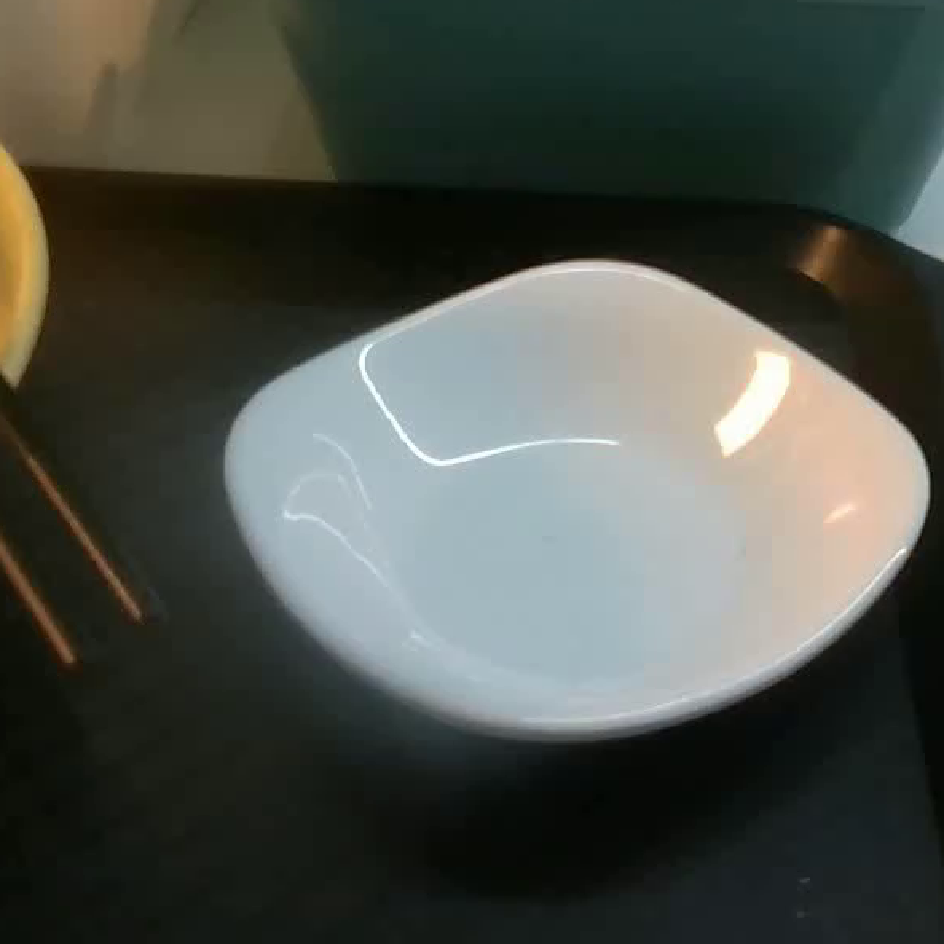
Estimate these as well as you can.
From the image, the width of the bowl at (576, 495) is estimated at 12.5 centimetres.
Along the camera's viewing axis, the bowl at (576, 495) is 31.9 centimetres out.
